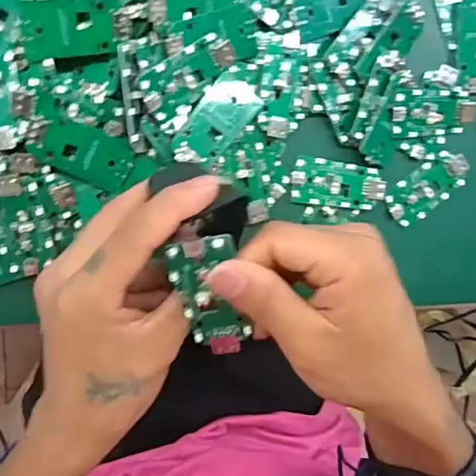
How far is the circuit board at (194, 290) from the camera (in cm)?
24.8
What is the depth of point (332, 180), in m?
0.35
